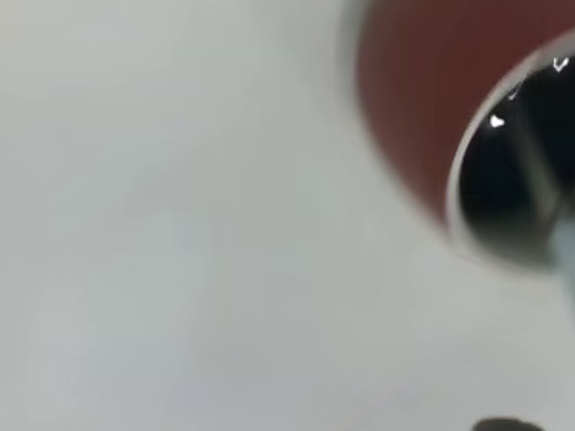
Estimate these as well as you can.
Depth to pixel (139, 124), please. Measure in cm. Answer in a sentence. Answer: It's roughly 40.9cm from the lens.
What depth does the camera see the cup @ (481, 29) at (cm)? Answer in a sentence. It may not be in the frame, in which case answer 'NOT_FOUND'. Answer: Its depth is about 35.6cm.
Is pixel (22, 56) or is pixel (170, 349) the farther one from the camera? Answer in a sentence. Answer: Pixel (170, 349) lies farther out.
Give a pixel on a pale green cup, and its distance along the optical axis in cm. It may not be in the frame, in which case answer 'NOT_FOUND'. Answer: NOT_FOUND
